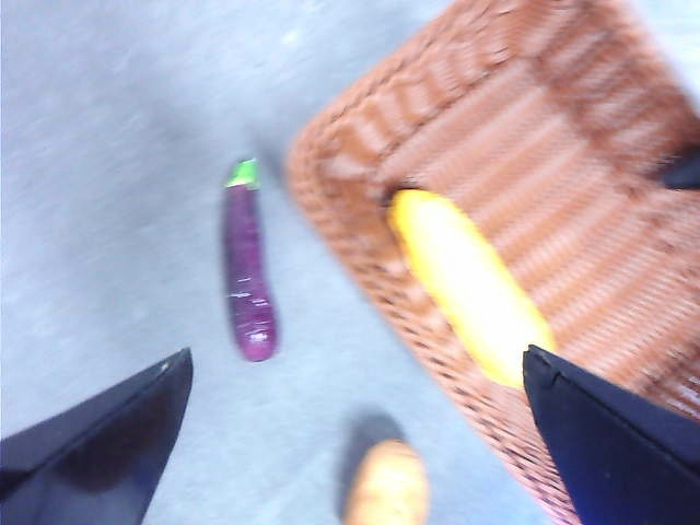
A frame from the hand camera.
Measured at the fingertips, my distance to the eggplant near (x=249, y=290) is eleven inches.
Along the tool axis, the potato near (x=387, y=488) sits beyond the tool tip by six inches.
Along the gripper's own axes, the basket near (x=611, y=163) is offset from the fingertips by seven inches right, zero inches up and ten inches forward.
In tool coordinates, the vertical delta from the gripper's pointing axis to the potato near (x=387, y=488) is eight inches down.
